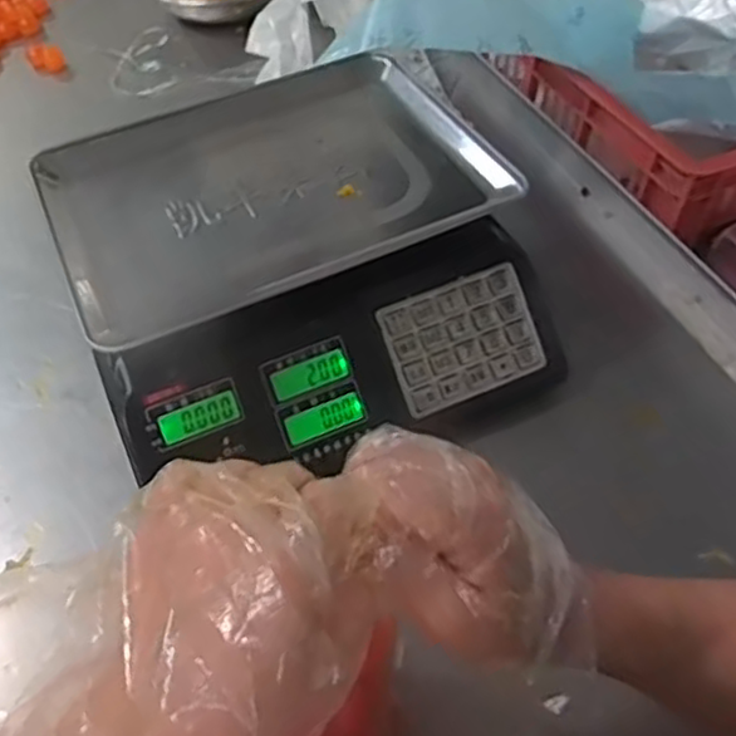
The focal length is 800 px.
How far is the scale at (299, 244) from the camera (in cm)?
64.3
